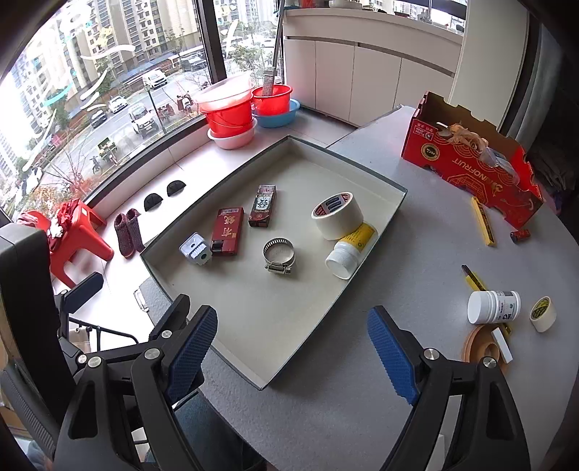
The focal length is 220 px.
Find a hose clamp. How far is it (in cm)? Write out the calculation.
Location: (279, 255)
Endpoints: (263, 256), (295, 256)
Size in pixels = 295 - 263 = 32 px
Real size ≈ 3.6 cm
Distance from the camera = focal length × real size / size in pixels = 220 × 3.6 / 32 = 24.8 cm
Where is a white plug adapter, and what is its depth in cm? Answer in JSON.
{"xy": [195, 251], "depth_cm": 23.2}
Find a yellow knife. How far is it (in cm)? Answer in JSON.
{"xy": [472, 277], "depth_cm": 22.1}
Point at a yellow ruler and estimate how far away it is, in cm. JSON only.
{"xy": [483, 221], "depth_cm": 26.5}
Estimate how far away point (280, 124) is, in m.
1.378
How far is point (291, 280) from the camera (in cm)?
24.0
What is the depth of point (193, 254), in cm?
23.0
